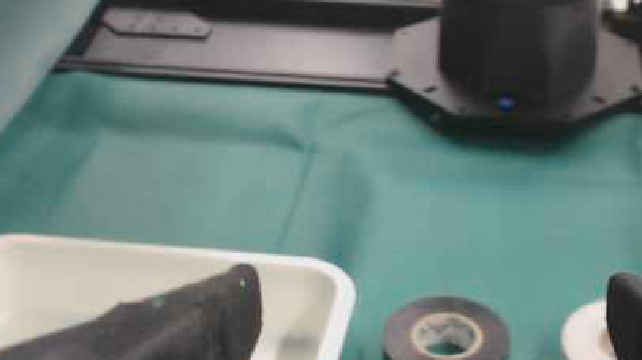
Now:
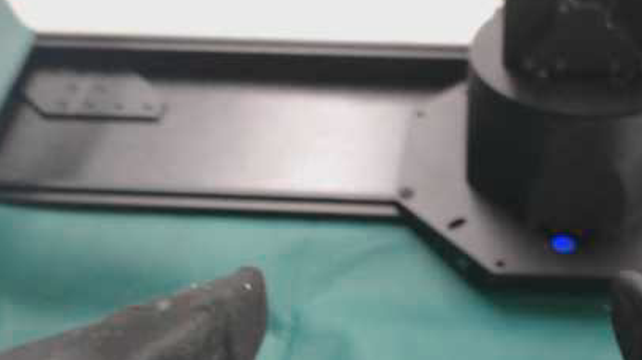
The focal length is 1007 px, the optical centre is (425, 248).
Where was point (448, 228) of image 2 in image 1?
[424, 91]
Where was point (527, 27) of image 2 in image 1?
out of view
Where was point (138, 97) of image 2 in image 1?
[190, 24]
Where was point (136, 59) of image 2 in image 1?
[188, 2]
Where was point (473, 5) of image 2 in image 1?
out of view
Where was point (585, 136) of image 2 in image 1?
[523, 20]
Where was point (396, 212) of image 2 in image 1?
[385, 86]
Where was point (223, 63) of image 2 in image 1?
[255, 5]
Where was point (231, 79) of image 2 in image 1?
[260, 16]
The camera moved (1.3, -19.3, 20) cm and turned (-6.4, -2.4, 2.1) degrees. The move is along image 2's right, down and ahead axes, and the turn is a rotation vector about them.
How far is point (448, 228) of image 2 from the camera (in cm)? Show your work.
In image 1: (424, 91)
Lens distortion: small
Corrected for the turn = (424, 91) rotated by (6.4, 2.4, -2.1) degrees = (459, -28)
Shift in y = -28 - 228 = -256 px
Pixels from centre = -28 - 248 = -276 px
Depth = (focal length × move down - pixels from centre × move ahead) / shift = (1007 × (-19.3) - (-276) × 20) / (-256) = (-19435.1 - (-5520)) / (-256) = -13915.1 / (-256) = 54.4 cm
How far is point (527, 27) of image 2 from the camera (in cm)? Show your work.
In image 1: out of view, so can't triangulate
Depth ≈ 51.2 cm
